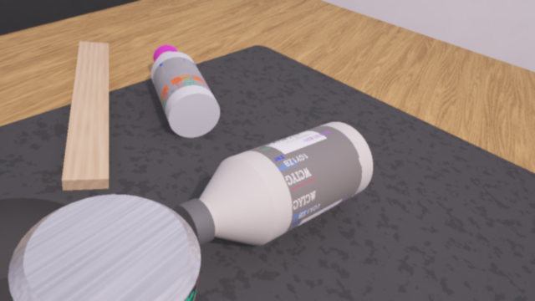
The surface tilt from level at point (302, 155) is 12 deg.
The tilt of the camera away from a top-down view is 55 deg.
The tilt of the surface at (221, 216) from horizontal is 57 deg.
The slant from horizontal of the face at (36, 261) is 0 deg.
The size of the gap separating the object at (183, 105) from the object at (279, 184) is 8 cm.
